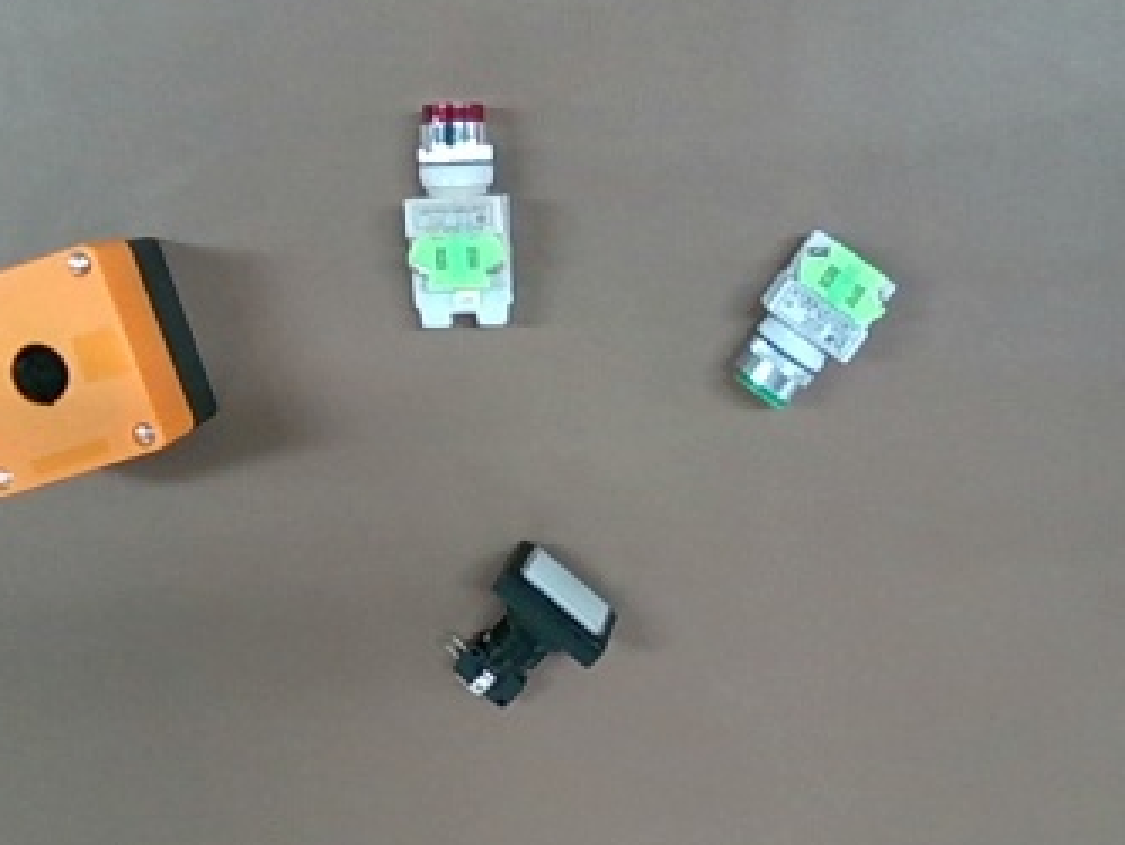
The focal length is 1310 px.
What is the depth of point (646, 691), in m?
0.55
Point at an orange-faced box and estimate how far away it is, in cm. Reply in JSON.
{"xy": [65, 353], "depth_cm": 46.2}
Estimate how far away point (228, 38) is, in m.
0.50
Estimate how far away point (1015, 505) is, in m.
0.52
